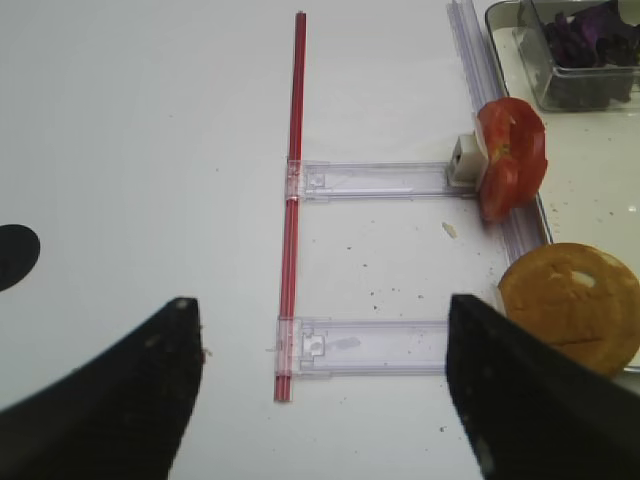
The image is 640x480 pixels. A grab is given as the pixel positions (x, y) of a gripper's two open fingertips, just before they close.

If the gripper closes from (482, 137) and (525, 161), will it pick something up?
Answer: No

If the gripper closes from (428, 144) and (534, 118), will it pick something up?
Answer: Yes

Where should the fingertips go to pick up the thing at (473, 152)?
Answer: [[458, 123], [545, 200]]

